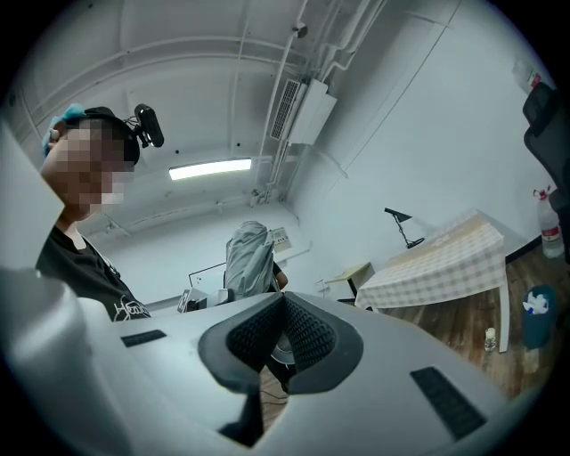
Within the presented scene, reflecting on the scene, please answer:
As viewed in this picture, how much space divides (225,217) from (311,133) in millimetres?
2484

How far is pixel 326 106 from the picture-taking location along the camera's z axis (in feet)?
5.00

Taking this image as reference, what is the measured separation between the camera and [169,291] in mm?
1874

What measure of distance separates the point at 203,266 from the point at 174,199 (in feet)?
5.28

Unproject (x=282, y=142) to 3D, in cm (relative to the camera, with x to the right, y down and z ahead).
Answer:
(-3.1, -150.7, 220.5)

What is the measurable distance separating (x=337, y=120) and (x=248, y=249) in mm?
2515

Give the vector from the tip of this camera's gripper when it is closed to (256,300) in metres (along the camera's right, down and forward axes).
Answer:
(-0.015, 0.005, -0.011)

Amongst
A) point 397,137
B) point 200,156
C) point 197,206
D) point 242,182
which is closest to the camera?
point 397,137

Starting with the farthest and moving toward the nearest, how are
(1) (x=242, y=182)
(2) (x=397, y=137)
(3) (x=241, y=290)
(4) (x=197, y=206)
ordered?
(1) (x=242, y=182)
(4) (x=197, y=206)
(2) (x=397, y=137)
(3) (x=241, y=290)

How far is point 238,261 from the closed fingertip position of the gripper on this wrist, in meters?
0.12

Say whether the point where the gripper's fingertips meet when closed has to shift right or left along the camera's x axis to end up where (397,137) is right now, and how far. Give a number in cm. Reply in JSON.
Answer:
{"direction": "right", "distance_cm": 134.7}

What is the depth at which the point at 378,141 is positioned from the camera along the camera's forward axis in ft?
4.47

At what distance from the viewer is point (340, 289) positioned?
2.58 metres

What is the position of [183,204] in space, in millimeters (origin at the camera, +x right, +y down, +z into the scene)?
(-2144, -462, 2434)

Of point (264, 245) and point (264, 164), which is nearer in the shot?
point (264, 245)

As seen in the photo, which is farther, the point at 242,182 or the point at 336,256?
the point at 242,182

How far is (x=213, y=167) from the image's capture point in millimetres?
1791

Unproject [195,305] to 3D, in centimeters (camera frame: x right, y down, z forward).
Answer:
(-16.1, 14.3, 19.6)

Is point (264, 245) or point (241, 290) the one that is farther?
point (264, 245)

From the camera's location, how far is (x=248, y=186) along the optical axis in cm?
313.1

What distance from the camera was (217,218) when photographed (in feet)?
9.57

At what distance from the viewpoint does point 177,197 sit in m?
2.44

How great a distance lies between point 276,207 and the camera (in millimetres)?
3602

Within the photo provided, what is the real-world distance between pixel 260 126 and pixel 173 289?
3.38 meters

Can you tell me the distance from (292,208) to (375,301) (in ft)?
10.05

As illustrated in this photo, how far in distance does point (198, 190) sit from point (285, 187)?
2123mm

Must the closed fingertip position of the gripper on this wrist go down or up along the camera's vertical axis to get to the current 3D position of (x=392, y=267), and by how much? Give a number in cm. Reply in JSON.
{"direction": "down", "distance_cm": 30.5}
